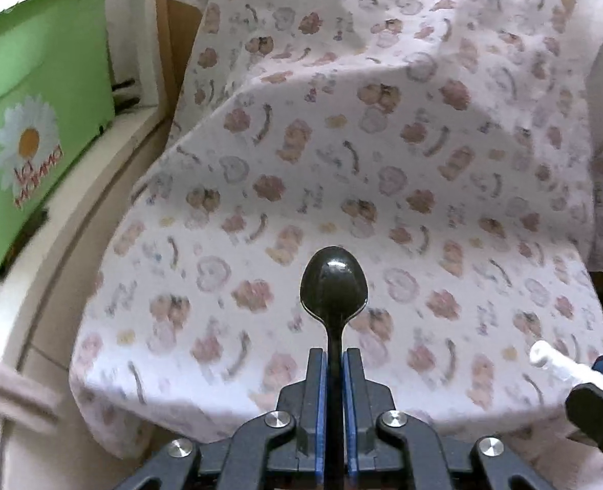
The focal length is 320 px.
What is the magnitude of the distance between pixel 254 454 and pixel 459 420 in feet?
0.69

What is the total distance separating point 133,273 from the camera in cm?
27.0

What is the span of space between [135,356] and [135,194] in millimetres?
197

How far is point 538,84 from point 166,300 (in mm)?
464

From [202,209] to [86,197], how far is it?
163mm

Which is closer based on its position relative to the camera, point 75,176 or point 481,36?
point 481,36

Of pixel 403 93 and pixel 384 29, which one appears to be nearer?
pixel 403 93

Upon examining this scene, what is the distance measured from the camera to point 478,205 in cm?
33.2

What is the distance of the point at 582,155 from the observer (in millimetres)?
284

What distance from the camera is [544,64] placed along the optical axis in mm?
253

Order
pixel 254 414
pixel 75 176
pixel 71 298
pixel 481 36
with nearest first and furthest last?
pixel 254 414
pixel 481 36
pixel 71 298
pixel 75 176

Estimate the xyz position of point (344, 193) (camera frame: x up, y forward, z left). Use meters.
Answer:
(0.057, 0.338, -0.046)

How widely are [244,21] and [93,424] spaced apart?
520mm

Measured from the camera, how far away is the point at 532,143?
10.56 inches

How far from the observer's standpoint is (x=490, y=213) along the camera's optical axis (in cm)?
33.7

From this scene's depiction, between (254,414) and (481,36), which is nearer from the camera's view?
(254,414)

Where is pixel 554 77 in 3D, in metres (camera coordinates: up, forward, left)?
(0.226, 0.258, -0.307)

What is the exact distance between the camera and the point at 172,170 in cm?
31.7

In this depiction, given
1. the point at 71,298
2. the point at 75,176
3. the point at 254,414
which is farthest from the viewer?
the point at 75,176

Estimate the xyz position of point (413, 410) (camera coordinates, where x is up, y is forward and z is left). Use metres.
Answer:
(-0.122, 0.199, -0.082)

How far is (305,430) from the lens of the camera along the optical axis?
0.07 meters

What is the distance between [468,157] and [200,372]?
319 millimetres

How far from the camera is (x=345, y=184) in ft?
1.09
